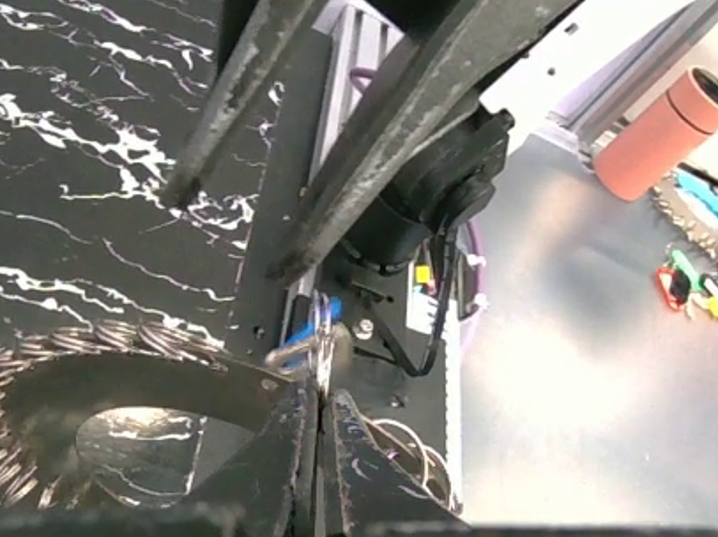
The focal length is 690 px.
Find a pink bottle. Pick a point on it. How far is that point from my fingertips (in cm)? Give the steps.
Where the fingertips would meet: pixel (324, 406), depth ~ 14.9 cm
Pink bottle: pixel (694, 108), depth ~ 65.2 cm
Forward = object depth - fingertip depth = 65.2 - 14.9 = 50.3 cm
Right of the fingertips ~ 34.6 cm
Down from the fingertips ~ -21.9 cm
Straight-line distance = sqrt(forward**2 + right**2 + down**2) = sqrt(50.3**2 + 34.6**2 + (-21.9)**2) = 64.9 cm
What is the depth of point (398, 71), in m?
0.121
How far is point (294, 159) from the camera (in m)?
0.547
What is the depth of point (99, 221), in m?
0.432
